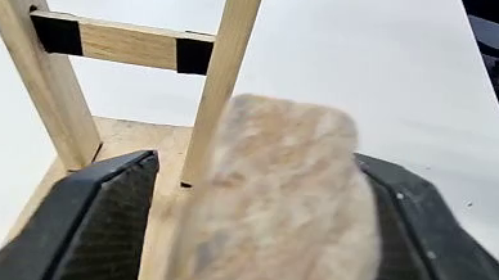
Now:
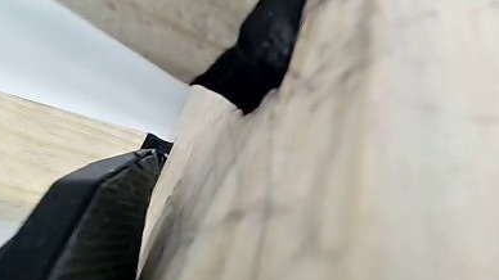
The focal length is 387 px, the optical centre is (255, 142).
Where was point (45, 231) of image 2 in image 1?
on the gripper
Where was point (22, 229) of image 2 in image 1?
on the gripper
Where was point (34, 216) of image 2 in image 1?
on the gripper
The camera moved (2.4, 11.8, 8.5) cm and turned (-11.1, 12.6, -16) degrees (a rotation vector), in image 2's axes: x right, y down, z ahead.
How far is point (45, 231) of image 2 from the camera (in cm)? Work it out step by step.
Same point in image 1: it moves with the camera, so can't triangulate
Depth ≈ 6.0 cm
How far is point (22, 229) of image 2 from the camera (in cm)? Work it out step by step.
Same point in image 1: it moves with the camera, so can't triangulate
Depth ≈ 6.1 cm
